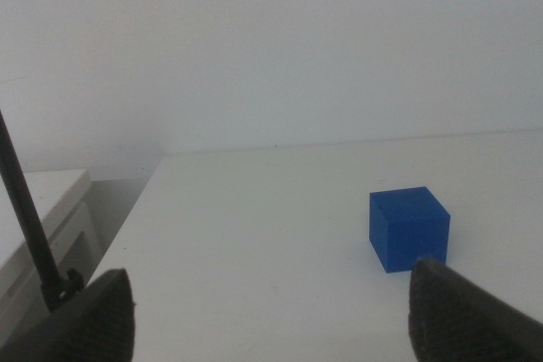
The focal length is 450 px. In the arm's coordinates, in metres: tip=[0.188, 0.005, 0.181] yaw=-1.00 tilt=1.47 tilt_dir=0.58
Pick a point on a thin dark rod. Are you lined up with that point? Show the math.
Thin dark rod: pixel (4, 160)
Spot straight below the gripper: below the image
Gap right in the image ≈ -0.250 m
Gap up in the image ≈ 0.301 m
Image right, in the arm's axes = (cos(yaw), sin(yaw)) = (cos(-1.00), sin(-1.00)) = (0.540, -0.841)
Image up, in the arm's axes = (-sin(yaw), cos(yaw)) = (0.841, 0.540)
Move = gap right · image right + gap up · image up = -0.250 · (0.540, -0.841) + 0.301 · (0.841, 0.540) = (0.118, 0.373) m
Target = tip + move = (0.188, 0.005) + (0.118, 0.373) = (0.306, 0.378) m
Length of the move = √(0.118² + 0.373²) = 0.391 m
Lined up (within 0.02 m)? 0.391 ≥ 0.02, so no
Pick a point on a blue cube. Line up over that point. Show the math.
Blue cube: pixel (408, 228)
Spot straight below the gripper: below the image
Gap right in the image ≈ 0.104 m
Gap up in the image ≈ 0.215 m
Image right, in the arm's axes = (cos(yaw), sin(yaw)) = (cos(-1.00), sin(-1.00)) = (0.540, -0.841)
Image up, in the arm's axes = (-sin(yaw), cos(yaw)) = (0.841, 0.540)
Move = gap right · image right + gap up · image up = 0.104 · (0.540, -0.841) + 0.215 · (0.841, 0.540) = (0.237, 0.029) m
Target = tip + move = (0.188, 0.005) + (0.237, 0.029) = (0.425, 0.034) m
Length of the move = √(0.237² + 0.029²) = 0.239 m
Lined up to begin with (within 0.02 m)? 0.239 ≥ 0.02, so no
